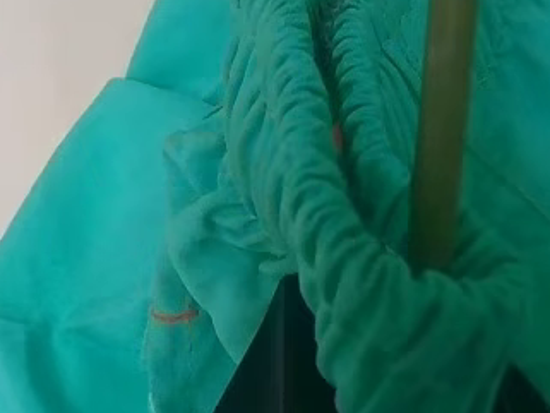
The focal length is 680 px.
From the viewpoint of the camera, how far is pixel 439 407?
0.197 feet

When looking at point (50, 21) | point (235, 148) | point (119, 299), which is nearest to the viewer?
point (235, 148)

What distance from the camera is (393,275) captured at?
0.200 ft

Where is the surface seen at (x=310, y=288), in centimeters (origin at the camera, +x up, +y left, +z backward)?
(-0.8, -0.3, -6.3)

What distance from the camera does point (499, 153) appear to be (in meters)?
0.10

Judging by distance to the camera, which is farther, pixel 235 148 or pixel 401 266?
pixel 235 148

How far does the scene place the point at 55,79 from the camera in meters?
0.20

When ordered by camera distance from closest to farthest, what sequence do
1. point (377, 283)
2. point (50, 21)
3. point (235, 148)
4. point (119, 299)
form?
1. point (377, 283)
2. point (235, 148)
3. point (119, 299)
4. point (50, 21)

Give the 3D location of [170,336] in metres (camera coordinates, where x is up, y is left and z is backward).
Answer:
(-0.022, 0.018, -0.114)

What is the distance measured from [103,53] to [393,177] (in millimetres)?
142

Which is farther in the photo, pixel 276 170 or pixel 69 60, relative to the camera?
pixel 69 60

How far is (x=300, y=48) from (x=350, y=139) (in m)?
0.01

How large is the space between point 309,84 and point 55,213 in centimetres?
12.0

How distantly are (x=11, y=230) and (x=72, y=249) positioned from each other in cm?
1.8

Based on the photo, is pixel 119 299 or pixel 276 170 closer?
pixel 276 170

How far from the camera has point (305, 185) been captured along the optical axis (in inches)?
2.61

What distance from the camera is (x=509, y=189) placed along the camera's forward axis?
9.4 centimetres

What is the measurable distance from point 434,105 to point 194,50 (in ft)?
0.35

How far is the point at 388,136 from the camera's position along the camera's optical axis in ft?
0.25

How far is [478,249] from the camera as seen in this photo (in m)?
0.07

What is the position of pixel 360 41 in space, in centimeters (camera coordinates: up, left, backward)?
(2.0, -1.1, -8.3)

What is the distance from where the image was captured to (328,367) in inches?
2.38
